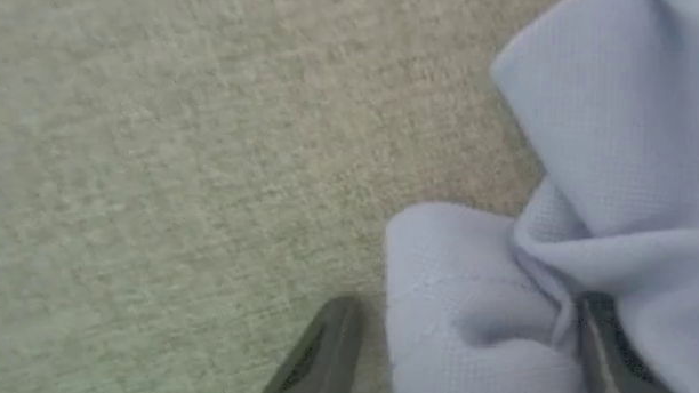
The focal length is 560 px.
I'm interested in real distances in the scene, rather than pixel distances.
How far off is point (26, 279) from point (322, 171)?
0.161ft

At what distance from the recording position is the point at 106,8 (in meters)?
0.10

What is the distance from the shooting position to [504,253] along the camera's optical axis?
0.09m

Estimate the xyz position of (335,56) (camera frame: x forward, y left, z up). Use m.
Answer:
(0.099, 0.002, 0.023)

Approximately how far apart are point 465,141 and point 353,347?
39 mm

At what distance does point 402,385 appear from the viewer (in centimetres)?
9.1

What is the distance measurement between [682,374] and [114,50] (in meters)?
0.10

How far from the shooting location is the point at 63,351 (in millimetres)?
100

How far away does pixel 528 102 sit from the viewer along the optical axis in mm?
94

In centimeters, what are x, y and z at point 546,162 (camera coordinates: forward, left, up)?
(9.3, -3.3, 0.6)

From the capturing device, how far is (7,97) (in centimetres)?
10.5

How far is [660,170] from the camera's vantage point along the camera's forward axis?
9.0 centimetres

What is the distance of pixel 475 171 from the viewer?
0.10 meters

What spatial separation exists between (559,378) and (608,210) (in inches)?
1.17

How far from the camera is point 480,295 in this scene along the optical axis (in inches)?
3.59

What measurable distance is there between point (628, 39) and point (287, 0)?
0.192 ft

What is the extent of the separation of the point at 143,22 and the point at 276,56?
0.072 feet

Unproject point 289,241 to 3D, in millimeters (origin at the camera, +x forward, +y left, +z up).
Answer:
(97, 9, -8)
